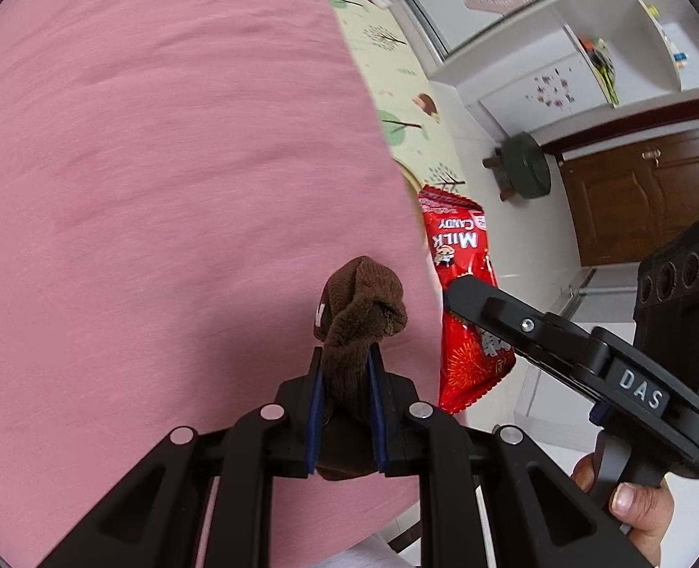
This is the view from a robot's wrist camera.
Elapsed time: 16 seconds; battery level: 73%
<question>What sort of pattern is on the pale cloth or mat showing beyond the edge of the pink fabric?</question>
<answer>It has a printed pattern of little trees and other woodland-style shapes on a pale cream background.</answer>
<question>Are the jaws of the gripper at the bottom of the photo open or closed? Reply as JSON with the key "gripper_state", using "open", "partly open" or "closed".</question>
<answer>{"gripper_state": "partly open"}</answer>
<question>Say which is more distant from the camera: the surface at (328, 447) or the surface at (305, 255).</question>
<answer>The surface at (305, 255)</answer>
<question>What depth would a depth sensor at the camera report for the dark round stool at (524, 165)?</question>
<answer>About 106.9cm</answer>
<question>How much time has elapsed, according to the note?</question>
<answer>16 seconds</answer>
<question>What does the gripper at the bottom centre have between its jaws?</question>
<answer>A bunched-up dark brown cloth item, like a sock</answer>
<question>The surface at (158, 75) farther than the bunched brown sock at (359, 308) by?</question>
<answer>About 6.1cm</answer>
